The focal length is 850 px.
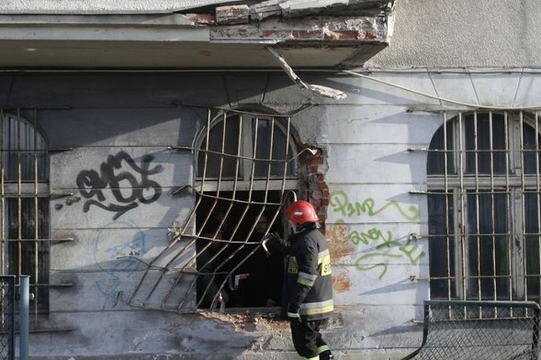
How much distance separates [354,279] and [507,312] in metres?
1.50

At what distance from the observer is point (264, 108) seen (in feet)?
26.1

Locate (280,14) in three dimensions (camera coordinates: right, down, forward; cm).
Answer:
(8, -131, 675)

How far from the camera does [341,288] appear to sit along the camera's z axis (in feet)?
26.0

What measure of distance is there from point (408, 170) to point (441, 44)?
1224 mm

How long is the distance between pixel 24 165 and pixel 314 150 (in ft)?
8.75

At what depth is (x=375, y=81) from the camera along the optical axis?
800 centimetres

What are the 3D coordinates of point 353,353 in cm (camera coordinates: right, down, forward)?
(76, 159, 790)

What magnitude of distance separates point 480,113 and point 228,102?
242 centimetres

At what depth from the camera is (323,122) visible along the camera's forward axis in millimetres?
7949

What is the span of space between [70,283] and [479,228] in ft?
12.7

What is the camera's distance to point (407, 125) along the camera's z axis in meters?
8.03

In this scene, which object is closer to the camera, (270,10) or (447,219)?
(270,10)

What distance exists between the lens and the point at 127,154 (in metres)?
7.69

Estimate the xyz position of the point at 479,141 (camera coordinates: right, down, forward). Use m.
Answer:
(2.00, -0.36, 8.24)

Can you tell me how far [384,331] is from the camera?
796cm

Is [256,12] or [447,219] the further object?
[447,219]

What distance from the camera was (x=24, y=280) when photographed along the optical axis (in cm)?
604

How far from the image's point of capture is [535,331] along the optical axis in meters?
7.59

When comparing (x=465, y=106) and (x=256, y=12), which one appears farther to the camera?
(x=465, y=106)

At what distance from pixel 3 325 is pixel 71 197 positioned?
1.31 m
